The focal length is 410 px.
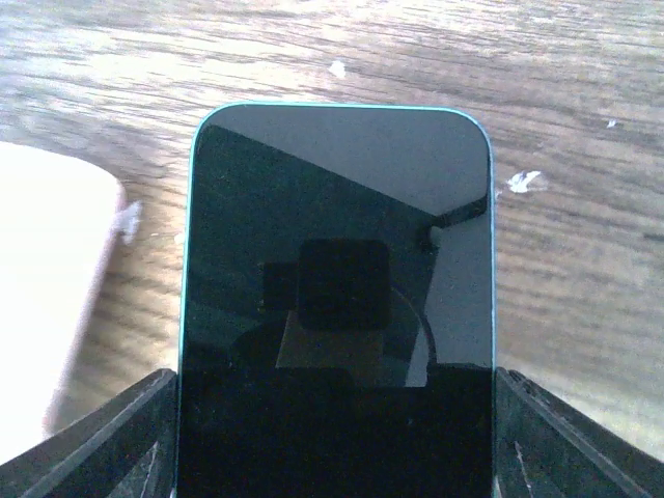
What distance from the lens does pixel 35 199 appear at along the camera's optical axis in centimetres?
19.6

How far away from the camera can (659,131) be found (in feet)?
0.390

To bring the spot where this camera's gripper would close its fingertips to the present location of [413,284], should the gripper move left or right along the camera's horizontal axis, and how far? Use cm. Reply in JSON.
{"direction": "right", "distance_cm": 1.7}

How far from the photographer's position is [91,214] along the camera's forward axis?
0.185 meters

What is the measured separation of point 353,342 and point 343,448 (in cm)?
2.3

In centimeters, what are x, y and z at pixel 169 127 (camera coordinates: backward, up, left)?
(-17.2, 5.2, 6.9)

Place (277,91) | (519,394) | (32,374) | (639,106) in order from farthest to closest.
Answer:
(32,374)
(277,91)
(639,106)
(519,394)

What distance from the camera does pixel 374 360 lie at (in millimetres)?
91

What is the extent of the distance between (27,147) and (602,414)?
26.4 centimetres

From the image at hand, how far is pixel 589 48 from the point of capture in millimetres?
125

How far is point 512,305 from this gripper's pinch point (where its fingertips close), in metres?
0.069

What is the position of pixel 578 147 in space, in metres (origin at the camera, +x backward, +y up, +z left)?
(-0.125, 0.032, -0.078)

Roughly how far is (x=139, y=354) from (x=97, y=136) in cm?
10.1

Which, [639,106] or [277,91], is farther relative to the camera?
[277,91]

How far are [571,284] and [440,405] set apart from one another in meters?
0.066

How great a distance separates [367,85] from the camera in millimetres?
146

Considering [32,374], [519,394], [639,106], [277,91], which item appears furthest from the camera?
[32,374]

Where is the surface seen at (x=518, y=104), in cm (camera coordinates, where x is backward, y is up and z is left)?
(-13.1, 4.7, -6.1)

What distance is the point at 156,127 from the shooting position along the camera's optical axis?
174 millimetres

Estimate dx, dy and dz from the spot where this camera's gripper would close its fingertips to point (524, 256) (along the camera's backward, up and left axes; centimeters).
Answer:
(-3.4, 3.2, -6.1)

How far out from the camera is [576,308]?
0.125m

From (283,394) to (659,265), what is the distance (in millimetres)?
115

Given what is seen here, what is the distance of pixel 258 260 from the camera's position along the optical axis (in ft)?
0.306

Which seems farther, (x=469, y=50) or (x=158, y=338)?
(x=158, y=338)

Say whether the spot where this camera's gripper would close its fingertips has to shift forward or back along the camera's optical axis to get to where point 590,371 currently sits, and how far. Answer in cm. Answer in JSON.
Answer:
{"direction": "forward", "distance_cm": 2.8}

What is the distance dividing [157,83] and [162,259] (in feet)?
0.252

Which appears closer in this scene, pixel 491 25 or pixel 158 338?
pixel 491 25
